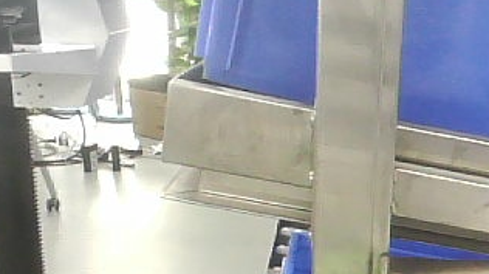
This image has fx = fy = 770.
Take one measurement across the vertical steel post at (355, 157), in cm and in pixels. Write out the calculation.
Physical size ≈ 6.0 cm
Edges: (314, 157), (393, 158)
Size in pixels = √((393 - 314)² + (158 - 157)²) = 79 px
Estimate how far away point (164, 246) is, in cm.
277.1
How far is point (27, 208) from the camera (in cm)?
139.3
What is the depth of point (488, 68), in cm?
68.6
